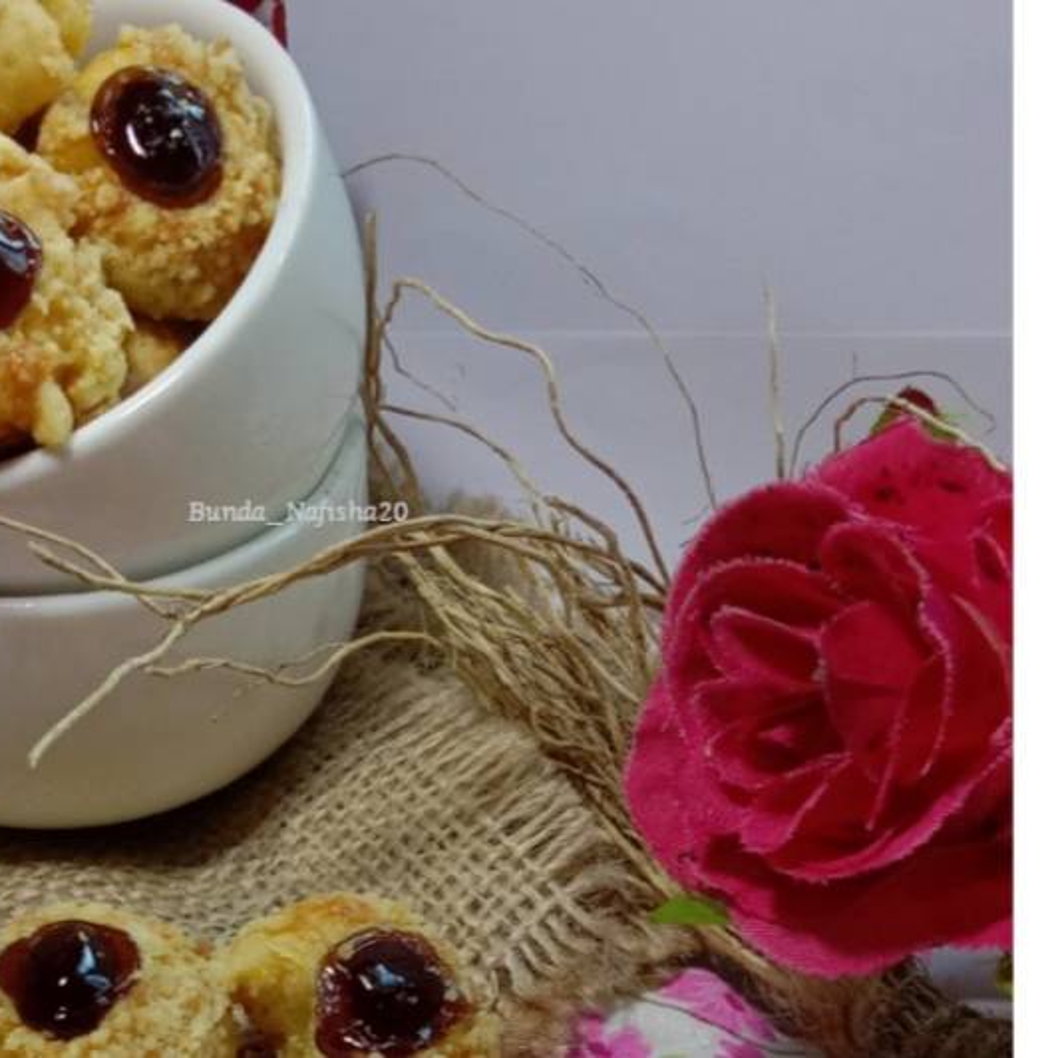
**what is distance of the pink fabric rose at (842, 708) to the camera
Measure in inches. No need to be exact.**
12

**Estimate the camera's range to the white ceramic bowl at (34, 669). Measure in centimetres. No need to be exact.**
37

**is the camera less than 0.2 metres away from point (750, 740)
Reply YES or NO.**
NO

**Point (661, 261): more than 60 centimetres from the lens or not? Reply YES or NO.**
NO

